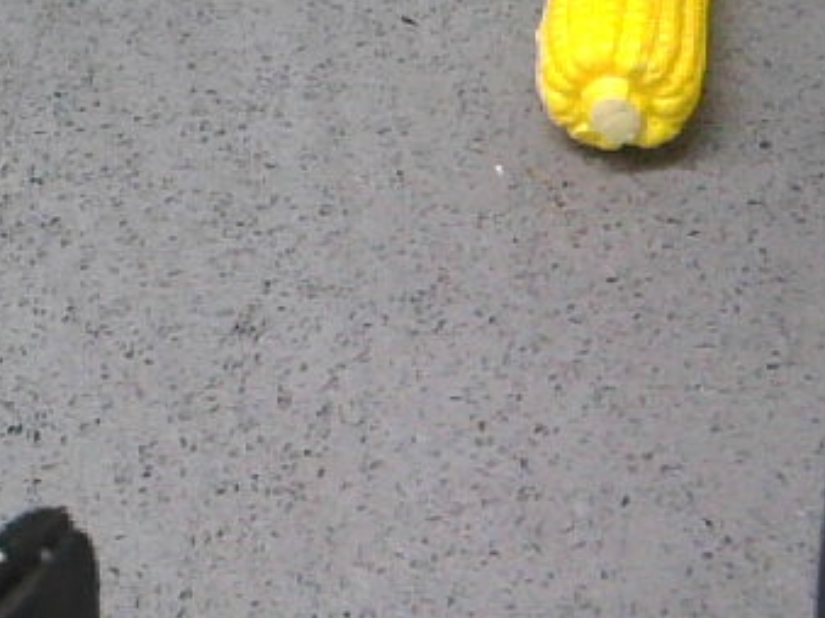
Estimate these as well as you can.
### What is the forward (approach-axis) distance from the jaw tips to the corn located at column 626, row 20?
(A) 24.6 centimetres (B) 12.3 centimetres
A

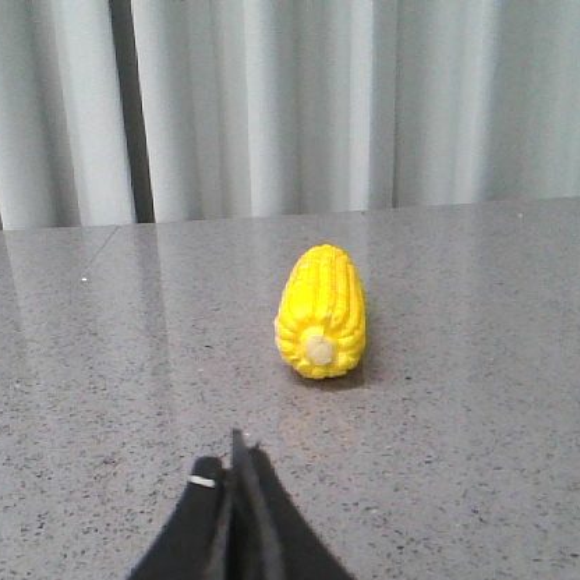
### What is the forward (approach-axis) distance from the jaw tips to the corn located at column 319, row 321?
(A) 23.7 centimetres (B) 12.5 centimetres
A

